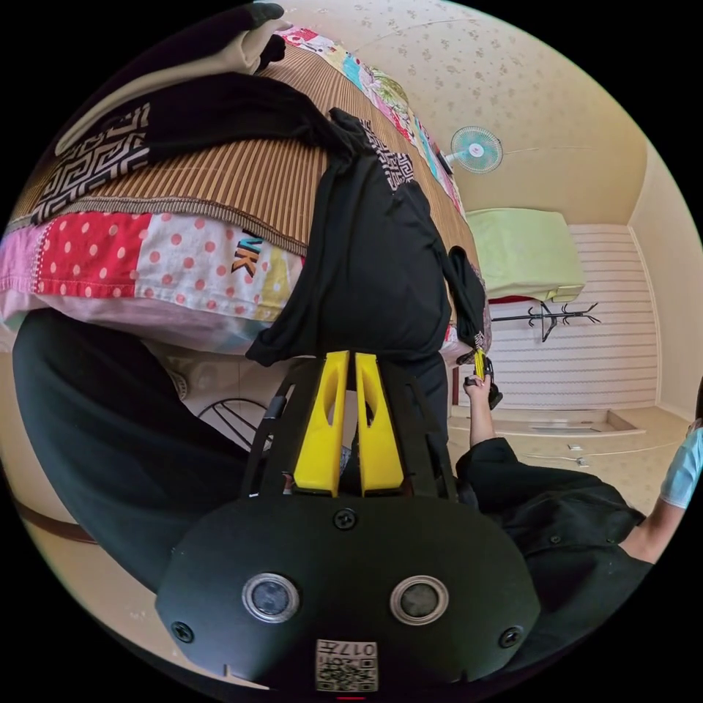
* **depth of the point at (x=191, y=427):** 21 centimetres
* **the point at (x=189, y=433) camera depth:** 19 centimetres
